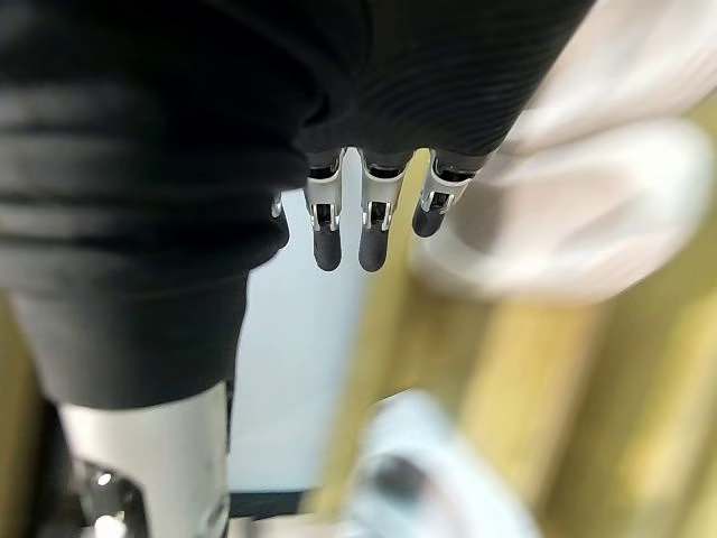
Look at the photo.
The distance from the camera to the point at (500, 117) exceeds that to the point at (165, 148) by 3.2 cm.
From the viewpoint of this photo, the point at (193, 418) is 5.7 cm away.
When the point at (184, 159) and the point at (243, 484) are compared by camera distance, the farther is the point at (243, 484).
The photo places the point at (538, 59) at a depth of 6.0 cm.
